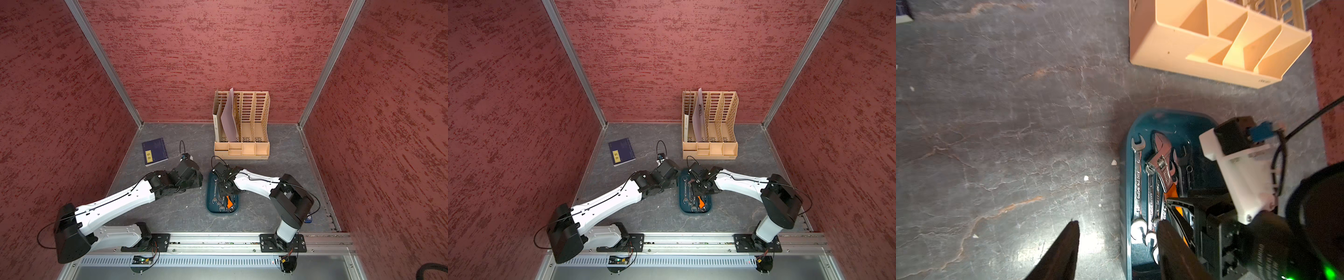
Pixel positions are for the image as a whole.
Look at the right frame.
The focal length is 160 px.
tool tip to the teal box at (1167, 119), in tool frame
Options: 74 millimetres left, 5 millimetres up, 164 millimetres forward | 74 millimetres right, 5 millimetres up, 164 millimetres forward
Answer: 74 millimetres right, 5 millimetres up, 164 millimetres forward
